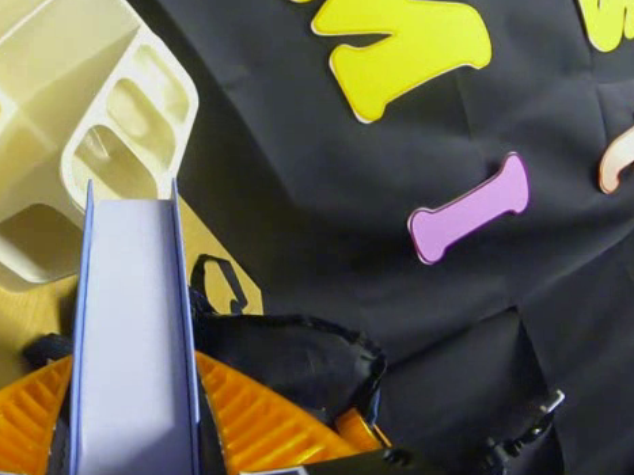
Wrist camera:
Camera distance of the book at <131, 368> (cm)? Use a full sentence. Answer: Along the camera's viewing axis, the book at <131, 368> is 10.6 centimeters out.
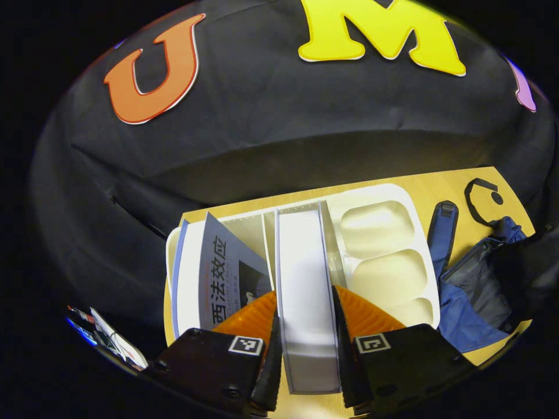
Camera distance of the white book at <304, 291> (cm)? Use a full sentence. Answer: Along the camera's viewing axis, the white book at <304, 291> is 11.3 centimeters out.
